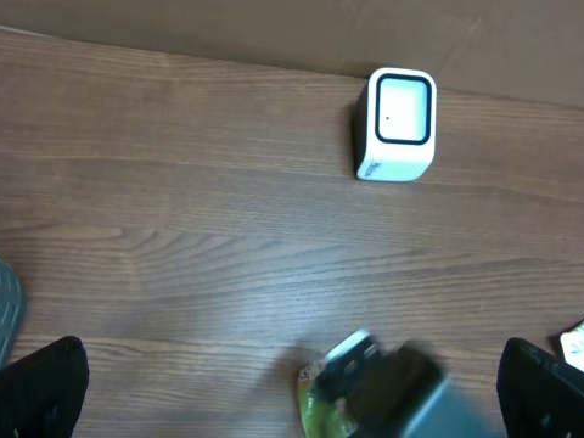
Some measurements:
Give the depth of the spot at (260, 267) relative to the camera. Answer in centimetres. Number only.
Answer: 47.4
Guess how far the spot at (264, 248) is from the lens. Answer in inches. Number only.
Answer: 18.9
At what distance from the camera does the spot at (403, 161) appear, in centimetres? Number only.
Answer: 48.9
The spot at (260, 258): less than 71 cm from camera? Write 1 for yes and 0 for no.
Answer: 1
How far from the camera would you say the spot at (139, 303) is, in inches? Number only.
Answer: 17.2
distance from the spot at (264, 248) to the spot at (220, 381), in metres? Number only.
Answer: 0.157
